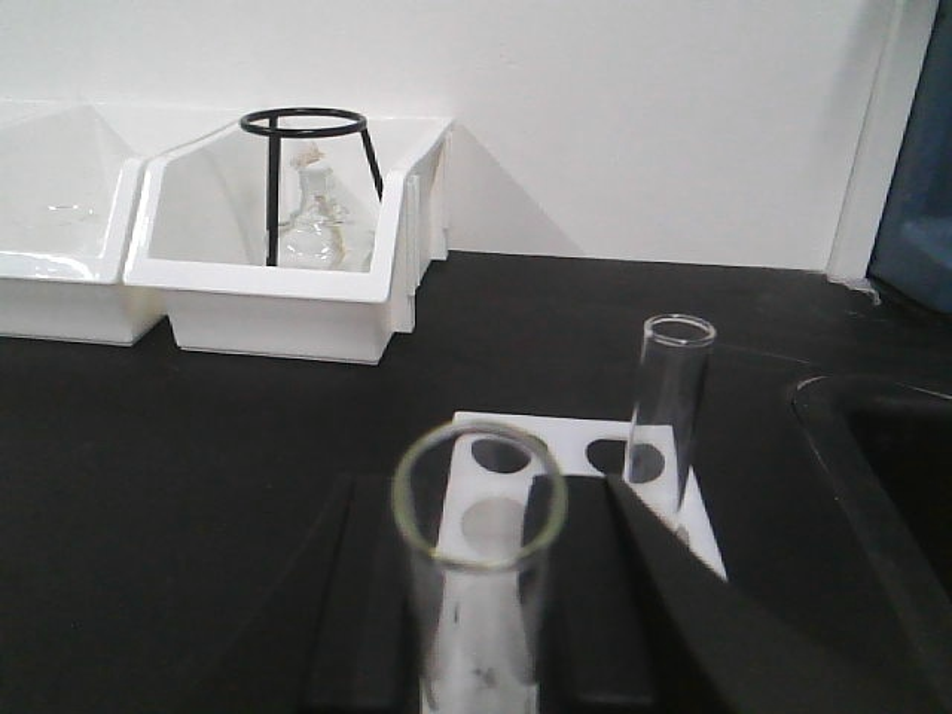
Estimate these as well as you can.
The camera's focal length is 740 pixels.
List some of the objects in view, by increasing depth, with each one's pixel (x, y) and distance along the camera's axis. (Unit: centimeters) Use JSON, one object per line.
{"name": "white rack with holes", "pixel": [570, 441], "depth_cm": 22.4}
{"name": "white plastic bin", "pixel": [200, 234], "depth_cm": 48.5}
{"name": "black ring stand", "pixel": [261, 122], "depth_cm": 50.1}
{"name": "clear glass flask", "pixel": [322, 232], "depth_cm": 50.3}
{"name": "white plastic bin", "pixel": [70, 174], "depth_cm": 58.8}

